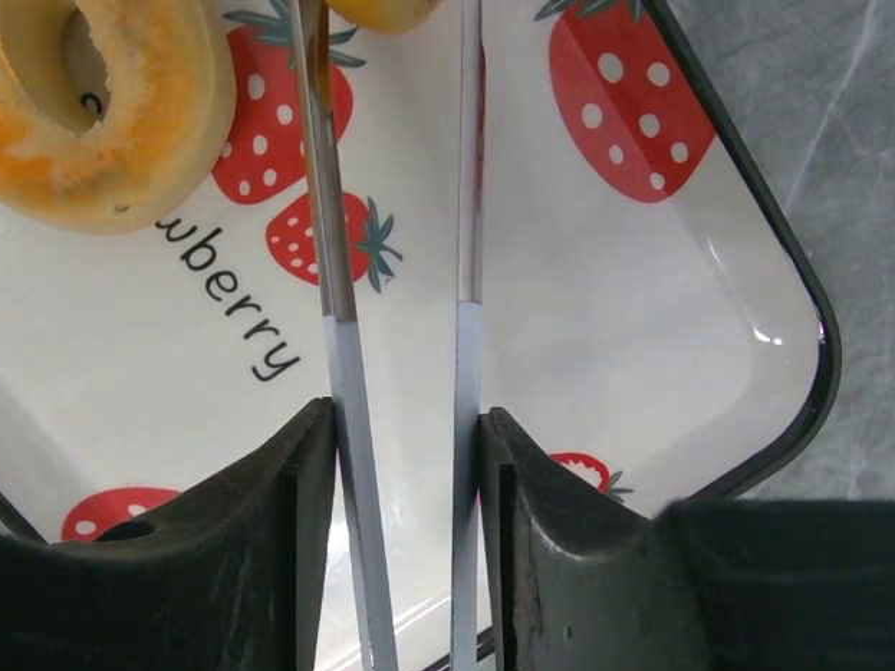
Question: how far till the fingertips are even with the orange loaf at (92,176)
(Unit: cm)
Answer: Approximately 5.5 cm.

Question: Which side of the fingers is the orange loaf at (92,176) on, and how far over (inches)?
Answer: Should be 3.3 in to the left.

